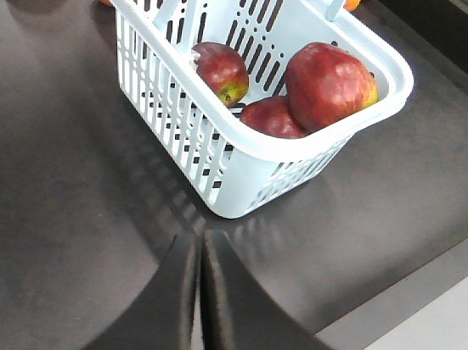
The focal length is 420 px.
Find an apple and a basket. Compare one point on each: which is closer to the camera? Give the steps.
Apple: pixel (329, 85), depth ~ 35.4 cm
Basket: pixel (267, 16), depth ~ 48.2 cm
Depths: 35.4 < 48.2
Closer: apple
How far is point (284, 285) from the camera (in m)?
0.392
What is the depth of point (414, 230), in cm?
45.5
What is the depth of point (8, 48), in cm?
53.3
